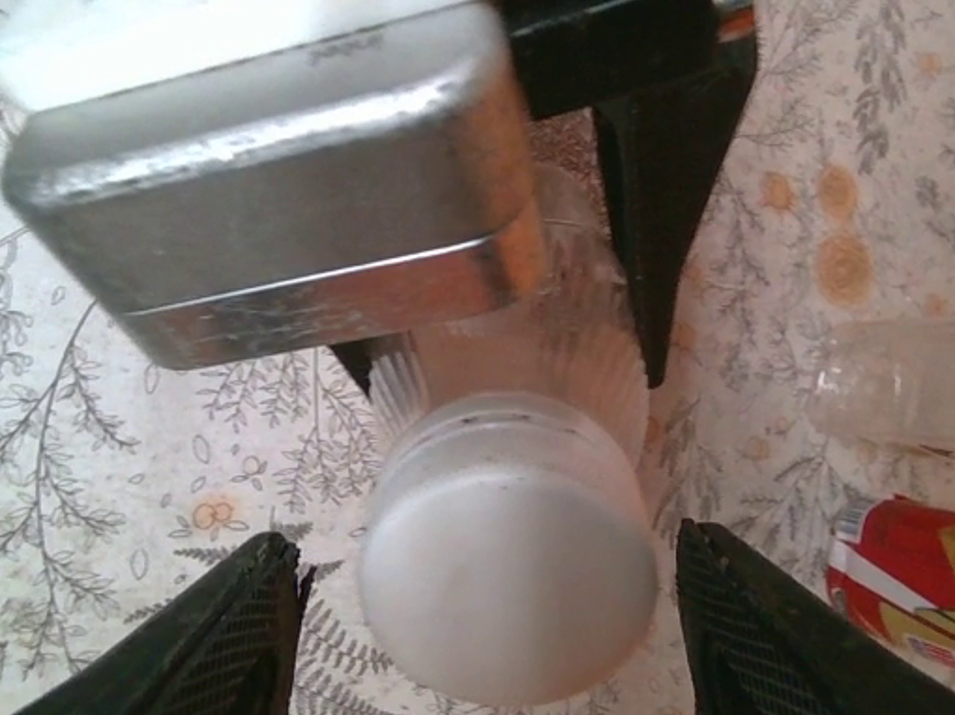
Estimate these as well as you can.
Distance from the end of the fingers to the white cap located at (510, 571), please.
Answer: 0.6 centimetres.
